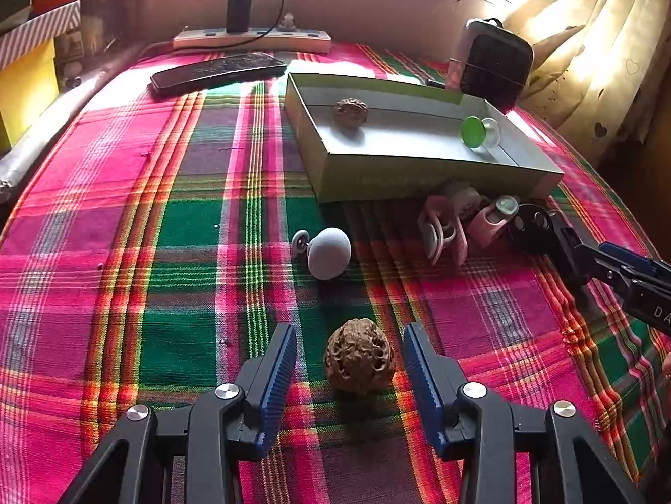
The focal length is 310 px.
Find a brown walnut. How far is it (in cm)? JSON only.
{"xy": [359, 356], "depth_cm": 10.8}
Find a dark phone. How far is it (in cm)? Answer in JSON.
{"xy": [218, 73], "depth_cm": 27.9}
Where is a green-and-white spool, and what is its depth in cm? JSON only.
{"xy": [479, 131], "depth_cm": 27.6}
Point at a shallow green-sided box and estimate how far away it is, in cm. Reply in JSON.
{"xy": [430, 171], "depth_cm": 18.9}
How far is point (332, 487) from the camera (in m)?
0.095
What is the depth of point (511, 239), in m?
0.201
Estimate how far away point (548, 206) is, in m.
0.261
